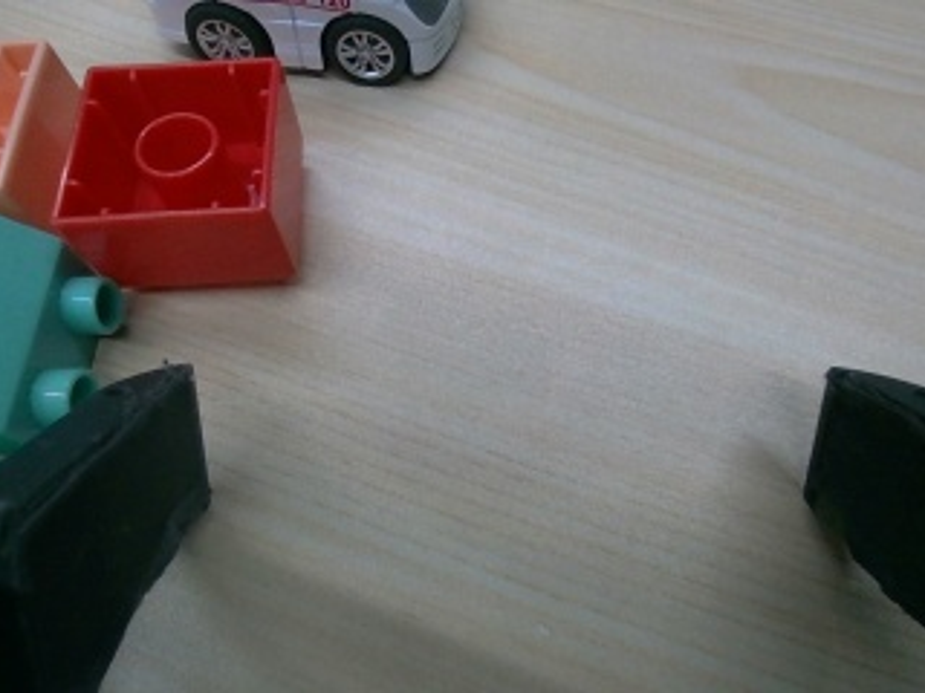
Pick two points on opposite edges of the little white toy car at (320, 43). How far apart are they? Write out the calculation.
Physical size ~ 5.4 cm
Edges: (189, 43), (452, 43)
Size in the image = 452 - 189 = 263 px
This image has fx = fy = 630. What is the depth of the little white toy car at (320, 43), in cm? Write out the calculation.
Depth = focal length * physical size / size in the image = 630 * 5.4 / 263 = 12.9 cm
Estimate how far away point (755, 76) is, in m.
0.133
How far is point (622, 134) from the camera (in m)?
0.126
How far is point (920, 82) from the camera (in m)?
0.132
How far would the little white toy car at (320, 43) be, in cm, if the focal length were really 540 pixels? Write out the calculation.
Depth = focal length * physical size / size in the image = 540 * 5.4 / 263 = 11.1 cm
